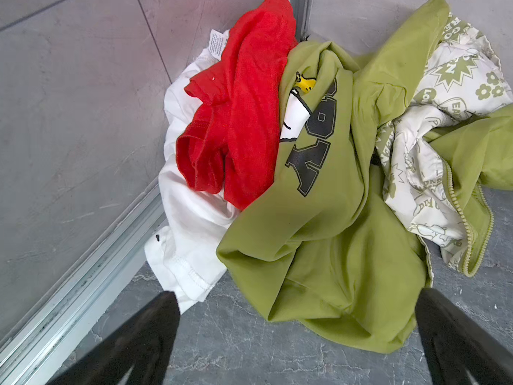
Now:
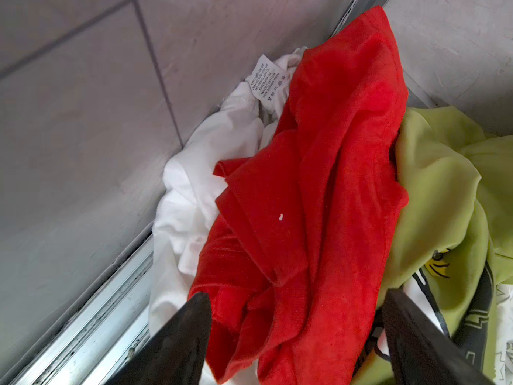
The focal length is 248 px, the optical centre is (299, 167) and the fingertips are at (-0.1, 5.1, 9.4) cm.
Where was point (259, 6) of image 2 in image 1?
out of view
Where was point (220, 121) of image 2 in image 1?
[192, 68]
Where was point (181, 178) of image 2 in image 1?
[175, 106]
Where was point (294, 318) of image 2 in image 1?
[221, 121]
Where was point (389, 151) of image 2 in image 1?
[284, 53]
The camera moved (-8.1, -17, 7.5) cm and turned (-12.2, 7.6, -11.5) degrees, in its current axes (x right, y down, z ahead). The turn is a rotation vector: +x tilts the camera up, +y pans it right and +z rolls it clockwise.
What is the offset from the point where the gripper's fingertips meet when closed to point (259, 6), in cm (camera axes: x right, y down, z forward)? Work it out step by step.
Same point in image 1: out of view, so can't triangulate
Depth by eye ≈ 13.2 cm
Right of the camera ≈ -2.1 cm
Down from the camera ≈ -8.0 cm
From the fingertips = (right, down, depth) - fingertips = (-2.1, -8.0, 13.2) - (-0.1, 5.1, 9.4) = (-2.0, -13.1, 3.8) cm
If I closed now, would that point be between the fingertips? no
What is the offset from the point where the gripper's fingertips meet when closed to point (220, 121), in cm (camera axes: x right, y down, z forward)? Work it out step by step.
Same point in image 1: (192, 68)
Lens distortion: small
With the camera's turn undone = (192, 68) rotated by (12.2, -7.6, 11.5) degrees = (166, -39)
Shift in y = -39 - 121 = -160 px
Pixels from centre = -39 - 167 = -206 px
Depth = (focal length × move down - pixels from centre × move ahead) / shift = (248 × (-17) - (-206) × 7.5) / (-160) = (-4216 - (-1545)) / (-160) = -2671 / (-160) = 16.7 cm
Right of the camera ≈ -5.3 cm
Down from the camera ≈ -2.9 cm
From the fingertips = (right, down, depth) - fingertips = (-5.3, -2.9, 16.7) - (-0.1, 5.1, 9.4) = (-5.2, -8.0, 7.3) cm
If I closed now, would that point be between the fingertips? no
